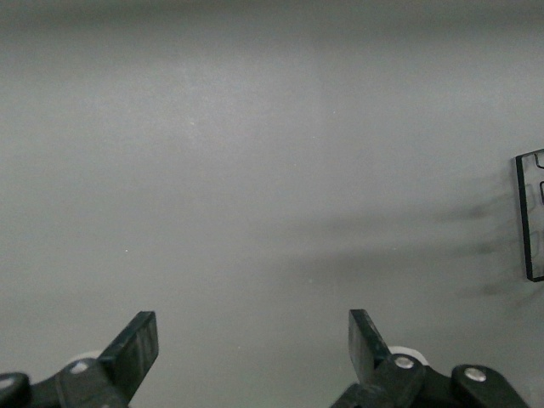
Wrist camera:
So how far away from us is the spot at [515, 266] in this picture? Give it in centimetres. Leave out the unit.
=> 58.0
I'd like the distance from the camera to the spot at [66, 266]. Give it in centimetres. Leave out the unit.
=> 58.3
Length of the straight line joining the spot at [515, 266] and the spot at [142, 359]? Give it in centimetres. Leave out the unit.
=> 65.8
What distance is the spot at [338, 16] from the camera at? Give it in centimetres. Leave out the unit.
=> 51.1
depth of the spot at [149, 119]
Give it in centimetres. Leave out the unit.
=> 53.9
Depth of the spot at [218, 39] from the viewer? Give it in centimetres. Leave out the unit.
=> 51.7
